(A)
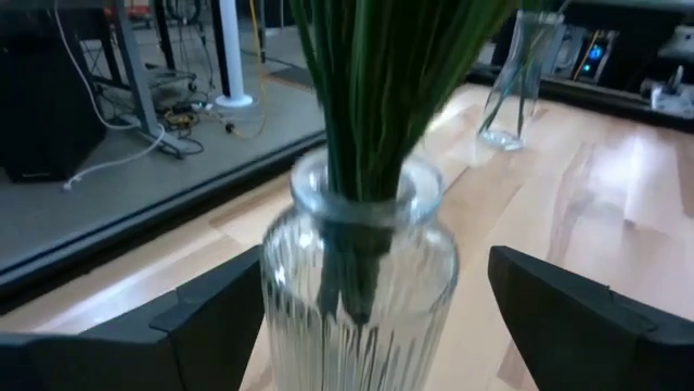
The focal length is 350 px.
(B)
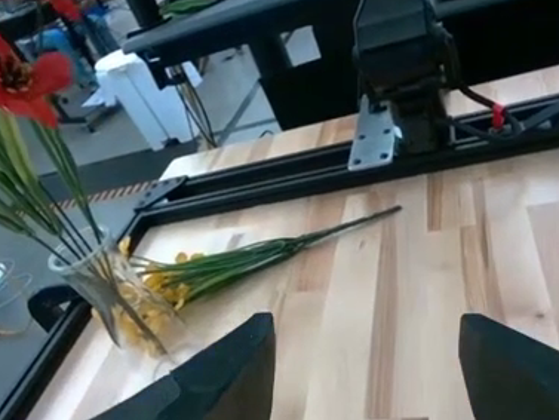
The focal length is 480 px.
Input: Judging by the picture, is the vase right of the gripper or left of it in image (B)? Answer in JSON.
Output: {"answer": "left"}
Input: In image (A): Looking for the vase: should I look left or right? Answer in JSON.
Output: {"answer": "right"}
